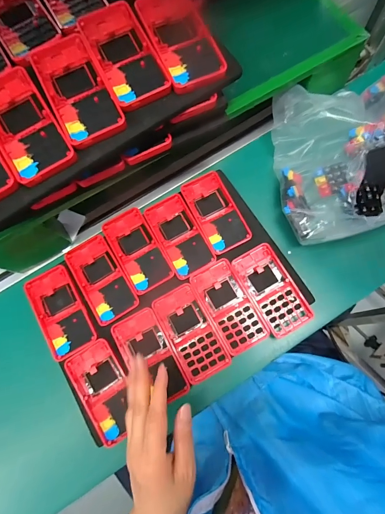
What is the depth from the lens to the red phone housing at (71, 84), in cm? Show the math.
Edges: (53, 39), (103, 140)
Actual span across the line of sight ≈ 12.0 cm
Span in pixels = √((103 - 53)² + (140 - 39)²) = 113 px
Focal length ≈ 290 px
Distance = focal length · actual span / span in pixels = 290 · 12.0 / 113 = 30.8 cm
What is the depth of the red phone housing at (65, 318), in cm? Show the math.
Edges: (42, 273), (76, 350)
Actual span across the line of sight ≈ 11.6 cm
Span in pixels = √((76 - 42)² + (350 - 273)²) = 84 px
Distance = focal length · actual span / span in pixels = 290 · 11.6 / 84 = 40.0 cm
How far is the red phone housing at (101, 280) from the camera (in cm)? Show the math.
Edges: (81, 243), (122, 316)
Actual span across the line of sight ≈ 11.8 cm
Span in pixels = √((122 - 81)² + (316 - 243)²) = 84 px
Distance = focal length · actual span / span in pixels = 290 · 11.8 / 84 = 40.7 cm
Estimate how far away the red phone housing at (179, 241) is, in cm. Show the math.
Edges: (160, 201), (197, 271)
Actual span across the line of sight ≈ 11.6 cm
Span in pixels = √((197 - 160)² + (271 - 201)²) = 79 px
Distance = focal length · actual span / span in pixels = 290 · 11.6 / 79 = 42.6 cm
